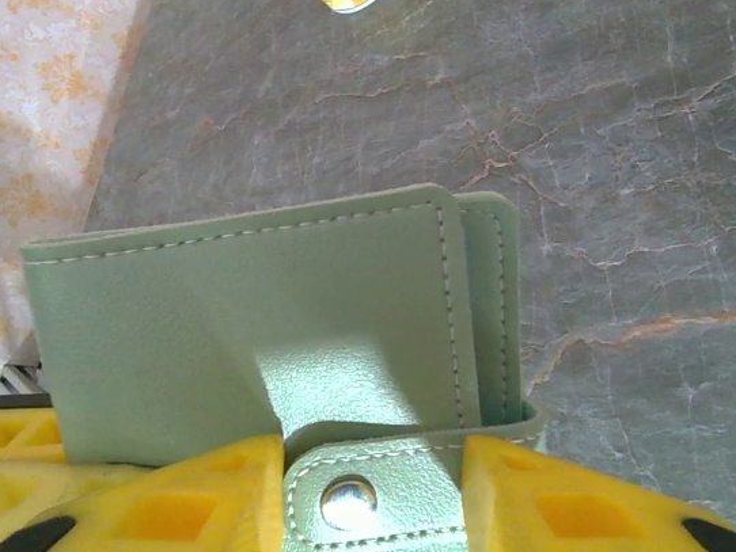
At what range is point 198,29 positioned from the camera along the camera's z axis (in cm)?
47.5

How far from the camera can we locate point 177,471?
0.254ft

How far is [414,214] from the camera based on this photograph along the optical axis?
0.264 feet

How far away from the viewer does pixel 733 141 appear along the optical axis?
195 mm

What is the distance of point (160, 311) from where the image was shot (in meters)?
0.086

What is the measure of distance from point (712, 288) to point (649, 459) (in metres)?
0.066

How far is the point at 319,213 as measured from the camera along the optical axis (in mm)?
82

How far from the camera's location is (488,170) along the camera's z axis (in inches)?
10.19

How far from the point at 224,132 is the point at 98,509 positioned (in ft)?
1.249

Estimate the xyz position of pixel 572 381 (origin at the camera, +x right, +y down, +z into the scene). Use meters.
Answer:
(0.083, 0.043, 0.215)

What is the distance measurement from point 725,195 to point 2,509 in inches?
9.06

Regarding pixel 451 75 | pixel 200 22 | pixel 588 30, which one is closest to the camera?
pixel 588 30

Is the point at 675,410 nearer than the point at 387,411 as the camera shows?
No

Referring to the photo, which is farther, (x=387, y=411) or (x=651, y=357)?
(x=651, y=357)

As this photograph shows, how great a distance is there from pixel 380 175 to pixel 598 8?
0.135 meters

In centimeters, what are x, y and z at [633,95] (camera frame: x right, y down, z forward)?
(11.3, -7.7, 22.1)

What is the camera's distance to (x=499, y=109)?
0.262 metres

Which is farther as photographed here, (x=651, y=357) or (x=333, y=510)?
(x=651, y=357)

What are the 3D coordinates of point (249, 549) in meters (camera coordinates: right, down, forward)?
(-0.016, 0.037, 0.072)

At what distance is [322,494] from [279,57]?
14.33 inches

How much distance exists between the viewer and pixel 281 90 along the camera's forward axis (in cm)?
37.8

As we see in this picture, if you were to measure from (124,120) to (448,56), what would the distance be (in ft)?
1.251

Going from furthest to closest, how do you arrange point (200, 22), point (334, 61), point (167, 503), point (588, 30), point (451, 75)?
point (200, 22), point (334, 61), point (451, 75), point (588, 30), point (167, 503)
